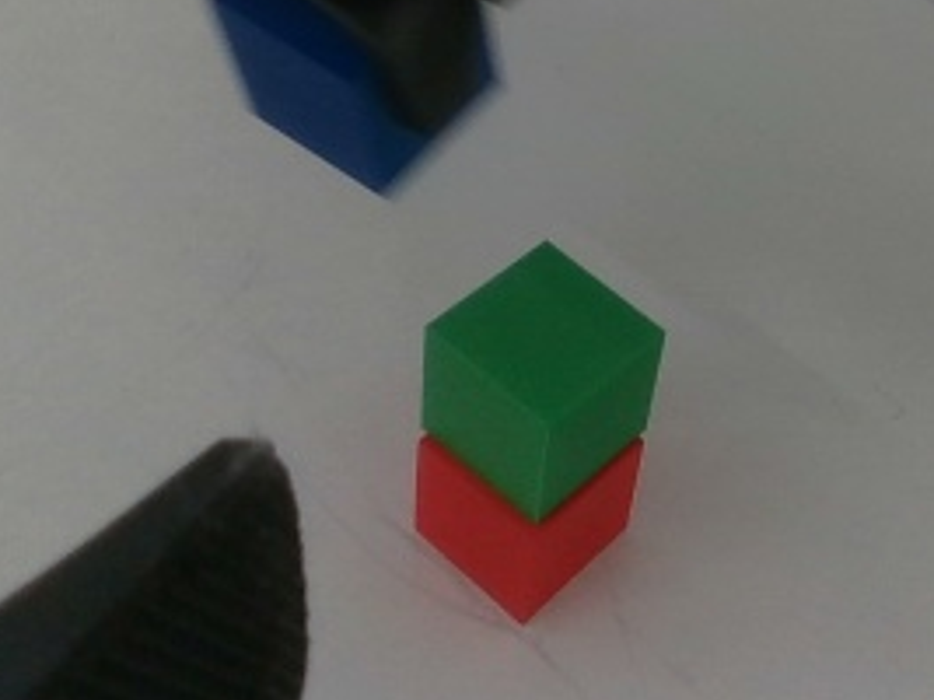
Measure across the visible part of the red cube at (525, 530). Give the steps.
Real size ≈ 6.5 cm
Edges: (418, 530), (620, 530)
Size in pixels = 620 − 418 = 202 px
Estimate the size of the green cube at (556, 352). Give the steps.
Real size ≈ 6.6 cm
Edges: (465, 459), (608, 292)
Size in pixels = √((608 − 465)² + (459 − 292)²) = 220 px
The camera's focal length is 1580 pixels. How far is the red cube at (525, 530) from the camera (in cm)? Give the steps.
Depth = focal length × real size ÷ size in pixels = 1580 × 6.5 ÷ 202 = 50.8 cm
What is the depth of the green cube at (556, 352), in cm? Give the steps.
Depth = focal length × real size ÷ size in pixels = 1580 × 6.6 ÷ 220 = 47.4 cm
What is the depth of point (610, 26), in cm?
72.7
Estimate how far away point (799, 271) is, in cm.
63.6
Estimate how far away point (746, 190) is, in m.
0.67
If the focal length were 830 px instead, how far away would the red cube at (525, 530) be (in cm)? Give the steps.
Depth = focal length × real size ÷ size in pixels = 830 × 6.5 ÷ 202 = 26.7 cm
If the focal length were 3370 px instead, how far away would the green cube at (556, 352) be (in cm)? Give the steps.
Depth = focal length × real size ÷ size in pixels = 3370 × 6.6 ÷ 220 = 101.1 cm
